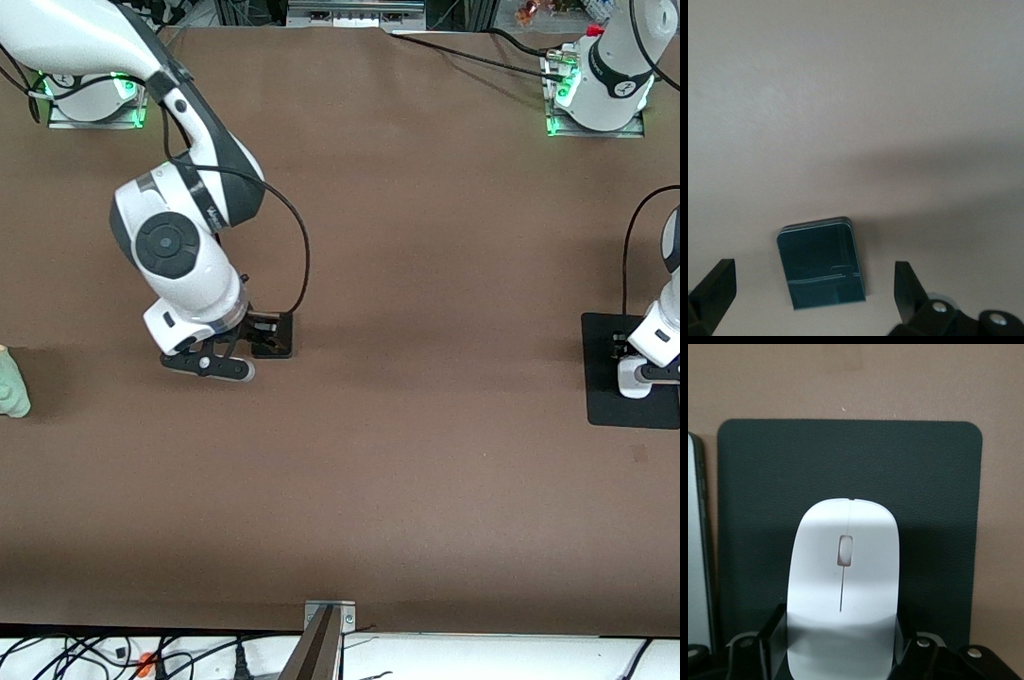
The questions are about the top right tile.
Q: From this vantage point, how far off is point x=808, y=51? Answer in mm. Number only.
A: 242
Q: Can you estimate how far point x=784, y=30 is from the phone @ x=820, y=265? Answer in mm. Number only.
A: 220
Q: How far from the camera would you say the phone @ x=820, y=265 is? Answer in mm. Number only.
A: 256
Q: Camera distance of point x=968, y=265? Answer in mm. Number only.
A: 272
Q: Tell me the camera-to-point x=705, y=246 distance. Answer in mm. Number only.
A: 268
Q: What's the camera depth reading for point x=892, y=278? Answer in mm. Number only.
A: 274
